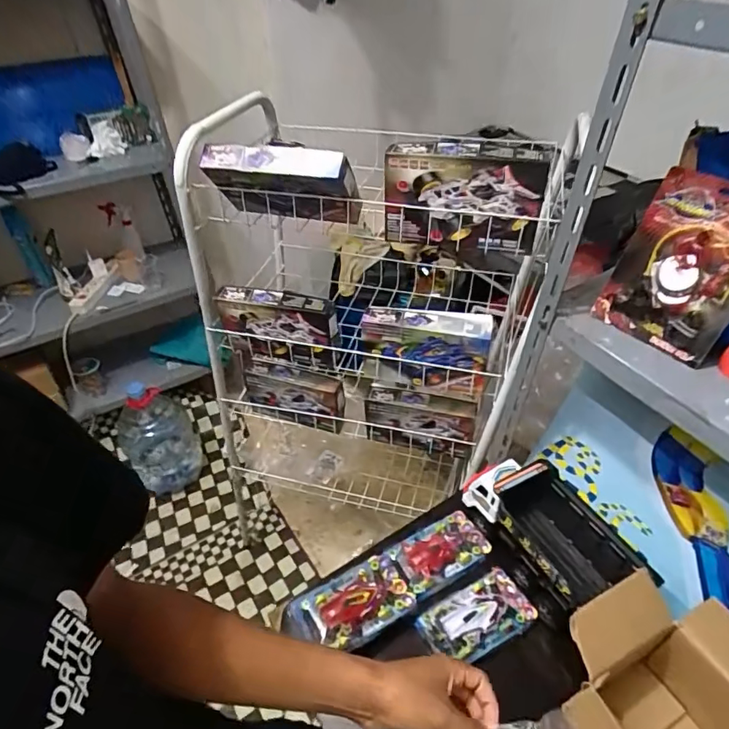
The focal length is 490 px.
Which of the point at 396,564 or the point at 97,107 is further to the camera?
the point at 97,107

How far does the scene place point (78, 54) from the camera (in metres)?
1.579

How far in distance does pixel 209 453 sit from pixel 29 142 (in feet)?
4.042

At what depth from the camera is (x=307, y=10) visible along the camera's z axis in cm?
185.4

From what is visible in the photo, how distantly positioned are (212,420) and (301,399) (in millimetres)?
1167

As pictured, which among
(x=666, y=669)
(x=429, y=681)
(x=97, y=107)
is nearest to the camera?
(x=429, y=681)

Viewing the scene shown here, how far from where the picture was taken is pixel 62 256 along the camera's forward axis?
1.754 metres

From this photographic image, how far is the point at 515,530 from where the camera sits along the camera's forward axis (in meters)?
0.821

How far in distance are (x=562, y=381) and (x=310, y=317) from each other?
823 mm

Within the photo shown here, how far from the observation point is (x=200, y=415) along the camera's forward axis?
2.152m

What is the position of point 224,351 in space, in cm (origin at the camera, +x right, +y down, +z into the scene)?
(-31.0, -2.8, 108.9)

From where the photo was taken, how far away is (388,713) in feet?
1.428

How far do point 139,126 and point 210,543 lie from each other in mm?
1440

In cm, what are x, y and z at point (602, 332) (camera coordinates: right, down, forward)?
(33.9, -4.6, 69.9)

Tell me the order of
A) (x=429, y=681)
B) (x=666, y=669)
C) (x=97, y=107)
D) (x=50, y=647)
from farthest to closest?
(x=97, y=107)
(x=666, y=669)
(x=429, y=681)
(x=50, y=647)

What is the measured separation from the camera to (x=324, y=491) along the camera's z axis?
1322 millimetres

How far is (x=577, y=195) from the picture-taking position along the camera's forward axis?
0.608m

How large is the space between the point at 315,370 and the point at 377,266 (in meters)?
1.057

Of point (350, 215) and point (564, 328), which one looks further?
point (350, 215)

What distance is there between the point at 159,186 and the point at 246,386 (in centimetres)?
120.8

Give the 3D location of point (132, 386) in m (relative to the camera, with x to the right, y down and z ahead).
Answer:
(-0.786, 0.074, 1.663)

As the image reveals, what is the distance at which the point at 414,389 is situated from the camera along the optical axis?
3.319ft

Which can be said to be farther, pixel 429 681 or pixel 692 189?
pixel 692 189
